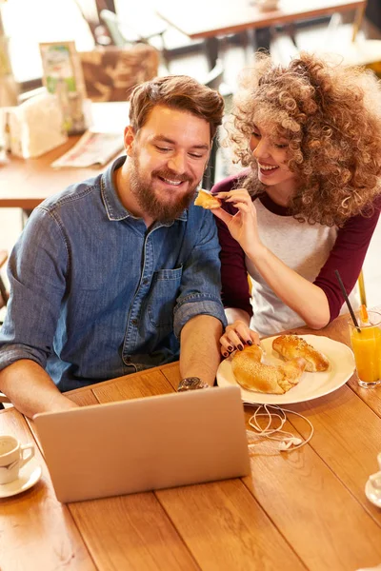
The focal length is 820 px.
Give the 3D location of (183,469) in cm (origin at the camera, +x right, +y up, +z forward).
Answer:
(-1, -33, 146)

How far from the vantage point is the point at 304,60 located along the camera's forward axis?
204 cm

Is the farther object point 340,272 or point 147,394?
point 340,272

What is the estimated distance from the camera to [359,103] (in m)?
2.02

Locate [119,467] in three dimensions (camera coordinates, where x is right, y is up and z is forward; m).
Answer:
(-0.12, -0.32, 1.44)

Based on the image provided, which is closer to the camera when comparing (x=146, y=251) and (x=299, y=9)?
(x=146, y=251)

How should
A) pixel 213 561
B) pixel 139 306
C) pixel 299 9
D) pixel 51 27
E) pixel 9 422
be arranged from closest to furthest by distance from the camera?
pixel 213 561, pixel 9 422, pixel 139 306, pixel 299 9, pixel 51 27

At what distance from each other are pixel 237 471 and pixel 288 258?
87 cm

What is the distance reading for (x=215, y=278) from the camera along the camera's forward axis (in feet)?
6.67

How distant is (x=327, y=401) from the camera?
5.52 ft

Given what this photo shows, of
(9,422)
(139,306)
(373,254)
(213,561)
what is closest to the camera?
(213,561)

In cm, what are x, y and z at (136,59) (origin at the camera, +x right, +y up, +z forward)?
(-23, 98, 357)

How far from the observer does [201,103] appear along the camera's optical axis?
1.86 metres

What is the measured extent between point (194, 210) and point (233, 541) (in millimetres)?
925

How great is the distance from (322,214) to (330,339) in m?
0.38

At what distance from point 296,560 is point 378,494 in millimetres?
194

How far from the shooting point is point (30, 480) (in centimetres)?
152

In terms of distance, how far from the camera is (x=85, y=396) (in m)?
1.79

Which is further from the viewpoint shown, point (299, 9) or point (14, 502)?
point (299, 9)

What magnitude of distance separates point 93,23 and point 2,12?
2.39 feet

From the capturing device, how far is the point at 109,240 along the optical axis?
76.5 inches

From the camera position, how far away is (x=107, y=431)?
1382 millimetres

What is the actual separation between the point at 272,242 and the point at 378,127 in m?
0.41
